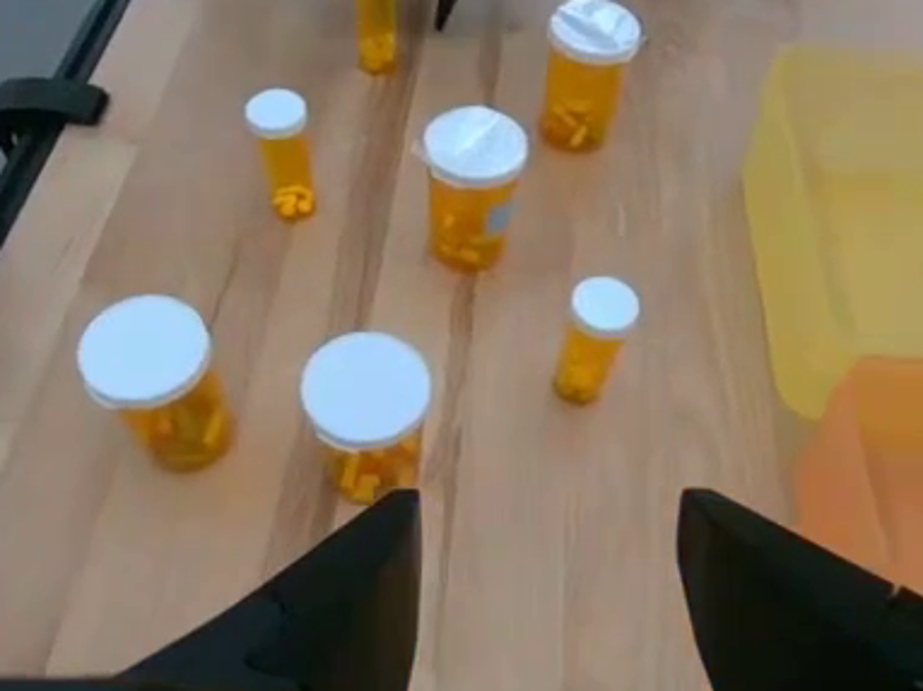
Query: The small bottle near column 145, row 343 and the small-capped bottle near column 273, row 111: distance? Reply in plain English.
Result: Roughly 5.2 in in a straight line.
Query: Let me know the length of the small bottle near column 145, row 343. Reply in plain English.
Result: It comes to about 2.9 in.
